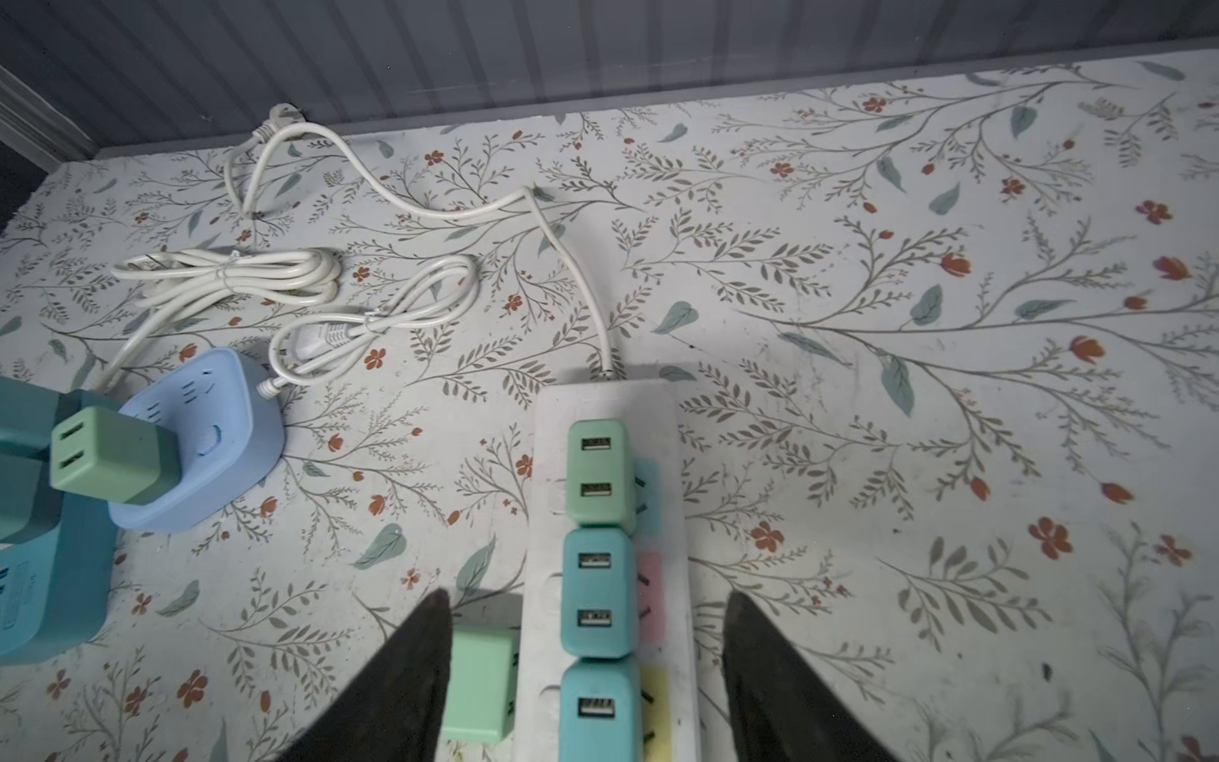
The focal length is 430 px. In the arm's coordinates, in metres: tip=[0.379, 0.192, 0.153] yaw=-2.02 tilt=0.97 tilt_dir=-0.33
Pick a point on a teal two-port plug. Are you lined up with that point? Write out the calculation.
Teal two-port plug: at (599, 691)
Going straight down, the gripper lands at: (613, 616)
Gap right in the picture ~ -0.006 m
Gap up in the picture ~ -0.020 m
Picture right, in the arm's axes = (cos(yaw), sin(yaw)) = (cos(-2.02), sin(-2.02)) = (-0.434, -0.901)
Picture up, in the arm's axes = (-sin(yaw), cos(yaw)) = (0.901, -0.434)
Move = gap right * picture right + gap up * picture up = -0.006 * (-0.434, -0.901) + (-0.020) * (0.901, -0.434) = (-0.015, 0.014) m
Goal = tip + move = (0.379, 0.192) + (-0.015, 0.014) = (0.364, 0.206) m
Distance to move = sqrt((-0.015)**2 + 0.014**2) = 0.021 m
Lined up (within 0.02 m)? 0.021 >= 0.02, so no
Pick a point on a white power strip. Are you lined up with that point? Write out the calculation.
White power strip: at (640, 403)
Going straight down, the gripper lands at: (613, 616)
Gap right in the picture ~ 0.014 m
Gap up in the picture ~ 0.096 m
Picture right, in the arm's axes = (cos(yaw), sin(yaw)) = (cos(-2.02), sin(-2.02)) = (-0.434, -0.901)
Picture up, in the arm's axes = (-sin(yaw), cos(yaw)) = (0.901, -0.434)
Move = gap right * picture right + gap up * picture up = 0.014 * (-0.434, -0.901) + 0.096 * (0.901, -0.434) = (0.080, -0.054) m
Goal = tip + move = (0.379, 0.192) + (0.080, -0.054) = (0.459, 0.138) m
Distance to move = sqrt(0.080**2 + (-0.054)**2) = 0.097 m
Lined up (within 0.02 m)? 0.097 >= 0.02, so no
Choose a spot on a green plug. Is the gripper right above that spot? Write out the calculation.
Green plug: at (112, 453)
Going straight down, the gripper lands at: (613, 616)
Gap right in the picture ~ -0.269 m
Gap up in the picture ~ 0.074 m
Picture right, in the arm's axes = (cos(yaw), sin(yaw)) = (cos(-2.02), sin(-2.02)) = (-0.434, -0.901)
Picture up, in the arm's axes = (-sin(yaw), cos(yaw)) = (0.901, -0.434)
Move = gap right * picture right + gap up * picture up = -0.269 * (-0.434, -0.901) + 0.074 * (0.901, -0.434) = (0.183, 0.210) m
Goal = tip + move = (0.379, 0.192) + (0.183, 0.210) = (0.562, 0.402) m
Distance to move = sqrt(0.183**2 + 0.210**2) = 0.279 m
Lined up (within 0.02 m)? 0.279 >= 0.02, so no
